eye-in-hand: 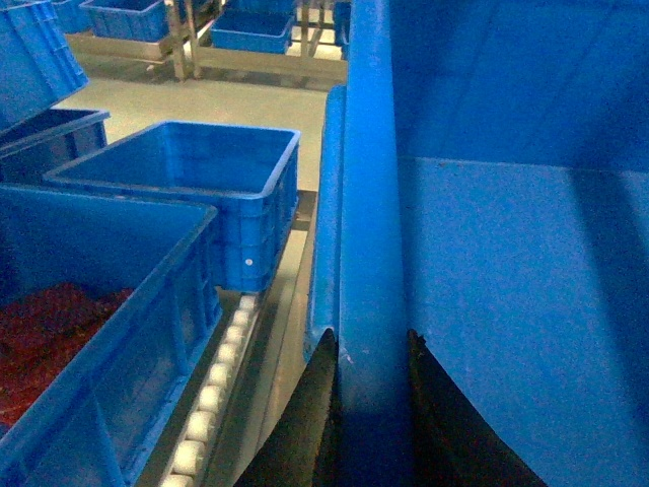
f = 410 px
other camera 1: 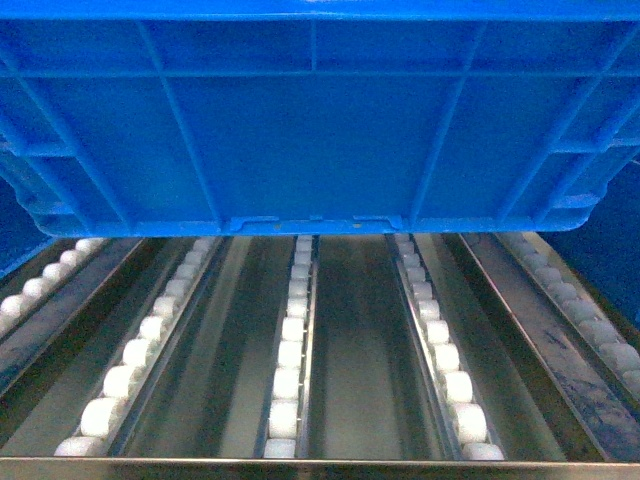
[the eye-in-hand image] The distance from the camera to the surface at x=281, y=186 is 27.3 inches.
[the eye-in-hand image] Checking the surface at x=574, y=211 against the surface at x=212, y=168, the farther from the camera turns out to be the surface at x=212, y=168.
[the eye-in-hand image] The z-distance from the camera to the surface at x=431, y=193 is 12.0 inches.
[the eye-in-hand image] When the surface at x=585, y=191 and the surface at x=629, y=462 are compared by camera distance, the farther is the surface at x=585, y=191.
